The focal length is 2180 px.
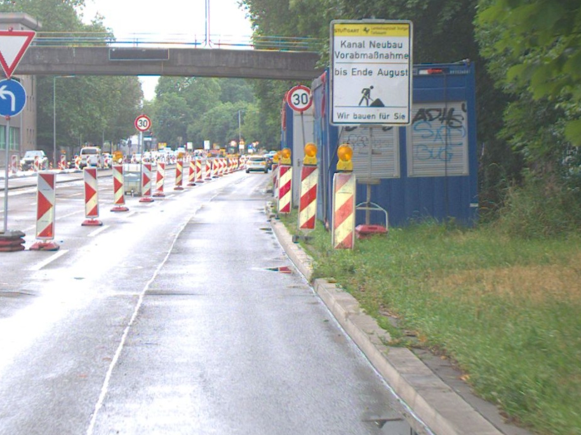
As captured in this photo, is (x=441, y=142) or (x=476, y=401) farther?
(x=441, y=142)

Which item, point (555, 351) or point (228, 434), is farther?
point (555, 351)

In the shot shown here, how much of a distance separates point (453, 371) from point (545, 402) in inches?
121

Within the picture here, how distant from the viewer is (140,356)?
1656 centimetres

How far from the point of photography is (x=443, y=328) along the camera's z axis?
54.4 feet

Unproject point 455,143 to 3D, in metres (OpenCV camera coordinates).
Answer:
(2.72, -1.21, 35.93)

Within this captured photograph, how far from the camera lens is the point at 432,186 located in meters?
35.9

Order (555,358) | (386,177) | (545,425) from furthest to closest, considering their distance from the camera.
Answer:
(386,177), (555,358), (545,425)

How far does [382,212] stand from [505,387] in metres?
23.3

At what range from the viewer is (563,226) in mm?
31215

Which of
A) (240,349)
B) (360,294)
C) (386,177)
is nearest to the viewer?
(240,349)

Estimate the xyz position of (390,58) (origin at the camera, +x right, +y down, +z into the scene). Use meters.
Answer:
(1.54, -2.42, 33.42)

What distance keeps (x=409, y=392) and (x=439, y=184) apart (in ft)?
71.6

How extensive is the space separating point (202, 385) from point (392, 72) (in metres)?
19.1

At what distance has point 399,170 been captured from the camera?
35.9m

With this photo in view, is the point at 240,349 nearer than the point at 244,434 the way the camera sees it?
No

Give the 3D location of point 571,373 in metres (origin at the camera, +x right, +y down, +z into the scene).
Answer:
(1.66, 0.92, 13.03)

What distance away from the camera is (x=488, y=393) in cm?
1316

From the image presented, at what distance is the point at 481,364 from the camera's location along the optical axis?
1393 centimetres

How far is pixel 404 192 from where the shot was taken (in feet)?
118

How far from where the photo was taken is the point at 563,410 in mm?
11144

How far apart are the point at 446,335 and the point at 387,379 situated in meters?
0.73

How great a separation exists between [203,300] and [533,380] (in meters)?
11.1
